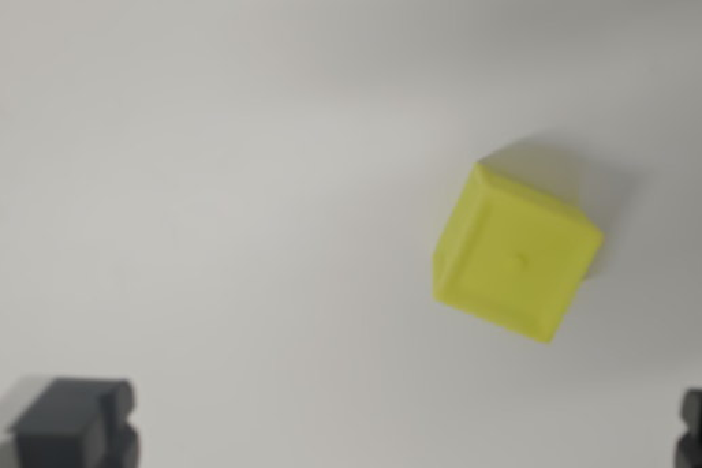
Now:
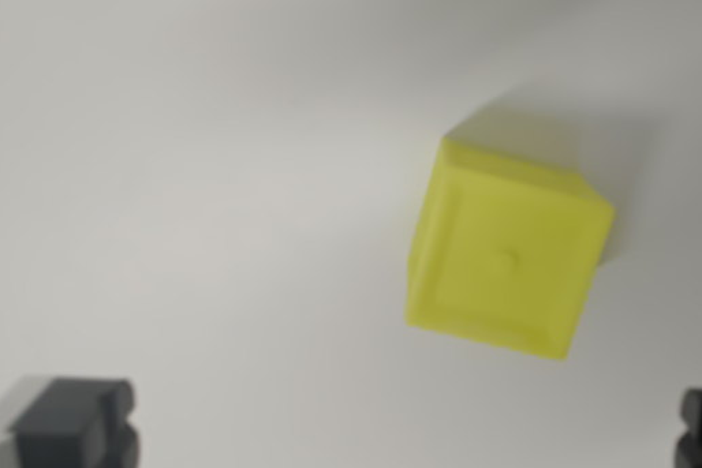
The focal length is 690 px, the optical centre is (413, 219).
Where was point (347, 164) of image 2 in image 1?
[397, 172]
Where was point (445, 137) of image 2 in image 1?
[479, 162]
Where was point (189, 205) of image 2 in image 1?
[266, 187]
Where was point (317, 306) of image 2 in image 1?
[355, 282]
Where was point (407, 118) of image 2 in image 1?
[450, 142]
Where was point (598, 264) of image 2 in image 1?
[583, 278]
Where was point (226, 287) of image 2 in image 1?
[284, 256]
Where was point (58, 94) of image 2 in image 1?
[178, 86]
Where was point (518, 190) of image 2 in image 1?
[534, 210]
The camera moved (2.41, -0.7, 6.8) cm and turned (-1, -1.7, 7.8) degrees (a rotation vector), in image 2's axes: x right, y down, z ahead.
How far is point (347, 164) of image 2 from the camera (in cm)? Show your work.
In image 1: (397, 172)
Lens distortion: small
Corrected for the turn = (397, 172) rotated by (1, 1.7, -7.8) degrees = (410, 161)
Parallax in x = 410 - 347 = 63 px
Pixels from centre = 410 - 413 = -3 px
Depth = (focal length · move right - pixels from centre · move ahead) / parallax = (690 · 2.41 - (-3) · 6.8) / 63 = (1662.9 - (-20.4)) / 63 = 1683.3 / 63 = 26.7 cm
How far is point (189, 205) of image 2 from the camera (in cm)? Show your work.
In image 1: (266, 187)
Lens distortion: small
Corrected for the turn = (266, 187) rotated by (1, 1.7, -7.8) degrees = (283, 194)
Parallax in x = 283 - 189 = 94 px
Pixels from centre = 283 - 413 = -130 px
Depth = (focal length · move right - pixels from centre · move ahead) / parallax = (690 · 2.41 - (-130) · 6.8) / 94 = (1662.9 - (-884)) / 94 = 2546.9 / 94 = 27.1 cm
